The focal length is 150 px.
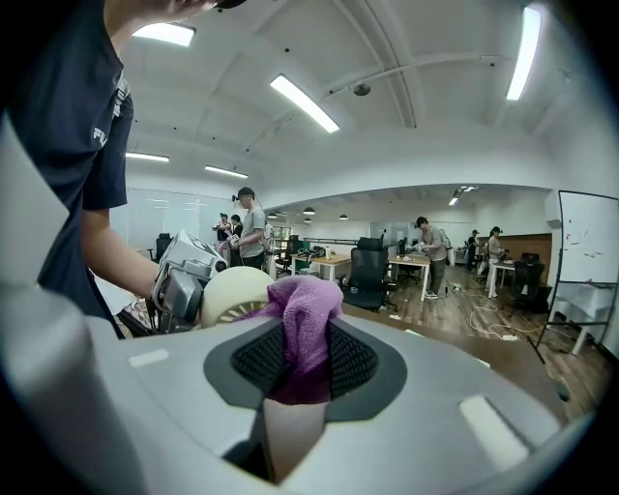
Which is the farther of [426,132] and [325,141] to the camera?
[325,141]

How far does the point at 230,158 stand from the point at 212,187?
1356mm

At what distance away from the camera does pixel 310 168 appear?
3786 mm

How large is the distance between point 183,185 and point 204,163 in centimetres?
102.6

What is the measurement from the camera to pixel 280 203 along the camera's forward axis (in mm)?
4779

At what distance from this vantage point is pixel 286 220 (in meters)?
6.530

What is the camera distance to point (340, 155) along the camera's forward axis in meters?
3.150

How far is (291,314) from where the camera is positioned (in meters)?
0.083

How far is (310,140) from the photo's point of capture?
11.140 ft

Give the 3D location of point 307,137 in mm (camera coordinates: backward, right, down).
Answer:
(-3276, -71, -2657)

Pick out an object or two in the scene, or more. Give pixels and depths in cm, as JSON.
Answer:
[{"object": "purple cloth", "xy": [304, 319], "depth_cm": 8.2}]

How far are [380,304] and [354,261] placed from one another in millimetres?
745

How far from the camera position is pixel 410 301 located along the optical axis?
7.612 feet

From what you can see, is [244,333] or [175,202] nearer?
[244,333]

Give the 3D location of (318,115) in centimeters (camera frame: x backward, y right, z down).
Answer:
(-165.3, 12.2, -175.0)

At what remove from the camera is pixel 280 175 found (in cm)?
465.1

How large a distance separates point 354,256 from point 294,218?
4796 mm

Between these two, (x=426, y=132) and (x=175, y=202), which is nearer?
(x=426, y=132)
